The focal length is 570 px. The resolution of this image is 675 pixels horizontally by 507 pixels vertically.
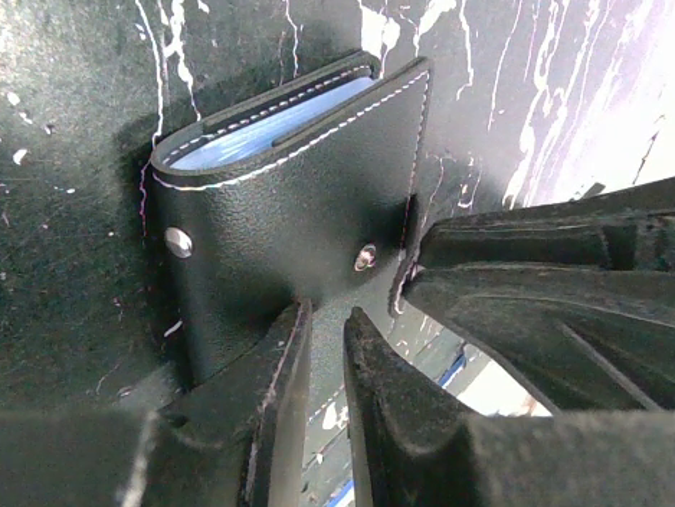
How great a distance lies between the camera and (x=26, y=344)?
104mm

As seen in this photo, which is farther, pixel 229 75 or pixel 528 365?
pixel 528 365

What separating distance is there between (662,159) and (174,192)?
70.9cm

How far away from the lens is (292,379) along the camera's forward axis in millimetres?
105

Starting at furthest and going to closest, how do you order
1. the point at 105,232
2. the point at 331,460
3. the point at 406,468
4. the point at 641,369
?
the point at 331,460, the point at 641,369, the point at 105,232, the point at 406,468

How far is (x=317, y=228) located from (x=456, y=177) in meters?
0.121

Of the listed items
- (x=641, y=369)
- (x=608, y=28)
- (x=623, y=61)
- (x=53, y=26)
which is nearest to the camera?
(x=53, y=26)

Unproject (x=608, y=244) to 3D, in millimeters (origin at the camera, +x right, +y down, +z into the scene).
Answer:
(66, -2, 137)

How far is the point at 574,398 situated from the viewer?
0.147 metres

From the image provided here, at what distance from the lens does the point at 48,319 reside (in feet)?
0.346

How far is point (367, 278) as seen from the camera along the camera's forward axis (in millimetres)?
167

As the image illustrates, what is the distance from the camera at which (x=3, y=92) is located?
0.081 m

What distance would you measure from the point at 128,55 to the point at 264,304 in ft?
0.205

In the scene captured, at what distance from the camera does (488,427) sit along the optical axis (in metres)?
0.034

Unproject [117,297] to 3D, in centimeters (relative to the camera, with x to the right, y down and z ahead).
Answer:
(-4.6, 0.9, 11.7)

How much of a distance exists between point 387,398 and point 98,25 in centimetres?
7.3

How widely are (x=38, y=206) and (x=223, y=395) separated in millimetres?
45

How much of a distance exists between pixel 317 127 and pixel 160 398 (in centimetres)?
8.1

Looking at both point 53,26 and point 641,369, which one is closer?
point 53,26

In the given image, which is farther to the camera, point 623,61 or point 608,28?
point 623,61

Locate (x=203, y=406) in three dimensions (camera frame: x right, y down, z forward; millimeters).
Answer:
(-19, 22, 80)

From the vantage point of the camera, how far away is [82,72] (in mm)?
89

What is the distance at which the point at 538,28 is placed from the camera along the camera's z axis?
23.3cm
